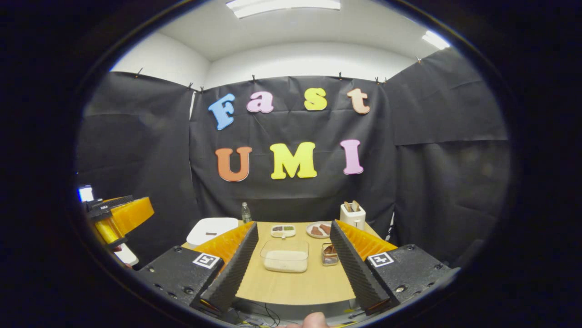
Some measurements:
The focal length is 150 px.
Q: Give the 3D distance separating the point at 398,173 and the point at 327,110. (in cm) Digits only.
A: 90.5
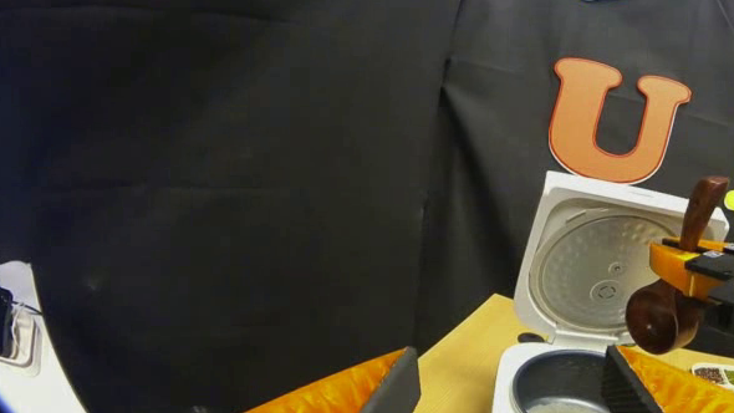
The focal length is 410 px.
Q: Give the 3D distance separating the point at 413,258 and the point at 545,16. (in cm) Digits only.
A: 72.6
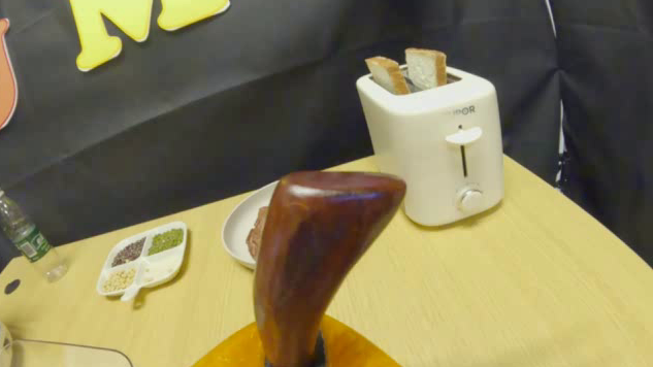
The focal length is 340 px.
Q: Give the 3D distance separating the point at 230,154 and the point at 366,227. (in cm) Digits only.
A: 61.4
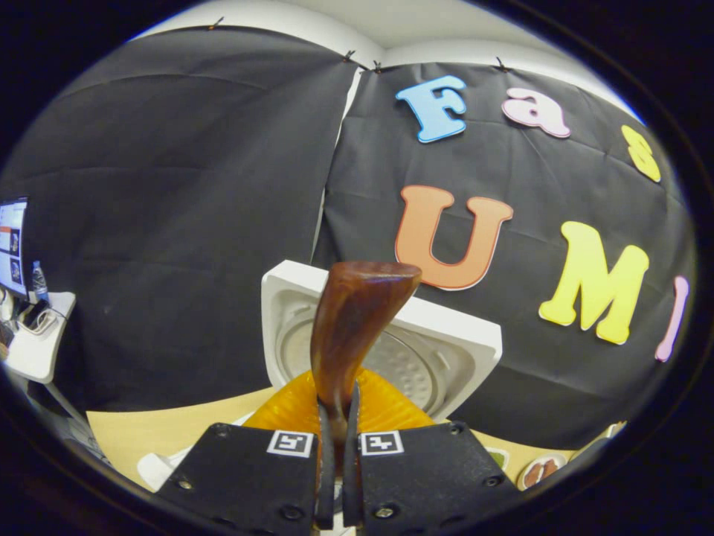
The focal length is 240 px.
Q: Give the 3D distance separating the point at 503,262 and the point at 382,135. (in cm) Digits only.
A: 53.6
